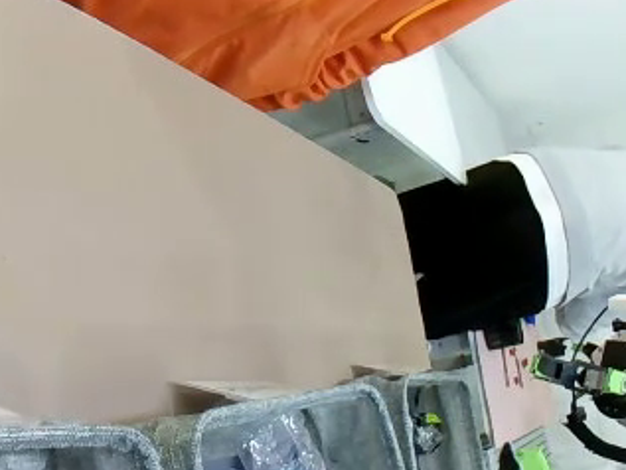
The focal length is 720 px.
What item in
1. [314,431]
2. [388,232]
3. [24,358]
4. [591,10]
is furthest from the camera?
[591,10]

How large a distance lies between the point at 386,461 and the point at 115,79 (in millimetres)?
416

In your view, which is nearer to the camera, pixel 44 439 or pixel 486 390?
pixel 44 439

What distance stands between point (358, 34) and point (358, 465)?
584 mm

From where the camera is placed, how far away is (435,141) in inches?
71.00

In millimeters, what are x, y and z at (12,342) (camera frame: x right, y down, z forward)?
(-184, 64, 408)

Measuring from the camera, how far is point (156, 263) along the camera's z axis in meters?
0.562

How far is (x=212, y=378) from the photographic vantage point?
0.584 meters

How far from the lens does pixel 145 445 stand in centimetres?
37.9

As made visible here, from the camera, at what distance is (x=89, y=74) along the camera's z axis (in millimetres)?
544

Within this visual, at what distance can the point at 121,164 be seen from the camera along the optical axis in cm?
55.3

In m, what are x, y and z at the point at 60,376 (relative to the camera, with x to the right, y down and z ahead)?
(-0.163, 0.090, 0.435)

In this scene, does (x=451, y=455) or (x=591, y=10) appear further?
(x=591, y=10)

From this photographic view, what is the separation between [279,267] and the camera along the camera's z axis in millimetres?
741

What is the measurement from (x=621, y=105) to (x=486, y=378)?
260.3 cm

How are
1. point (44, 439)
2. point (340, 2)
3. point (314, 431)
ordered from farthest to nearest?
point (340, 2), point (314, 431), point (44, 439)

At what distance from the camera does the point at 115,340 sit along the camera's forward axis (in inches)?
19.32

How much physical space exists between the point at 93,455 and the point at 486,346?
171.4 cm

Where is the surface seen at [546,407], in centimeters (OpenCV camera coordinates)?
(84.6, 60.8, 243.3)

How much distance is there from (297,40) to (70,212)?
0.535 m

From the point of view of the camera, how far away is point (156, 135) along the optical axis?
60.8cm

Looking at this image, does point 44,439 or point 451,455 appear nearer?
point 44,439

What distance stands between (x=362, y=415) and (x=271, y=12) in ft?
1.725
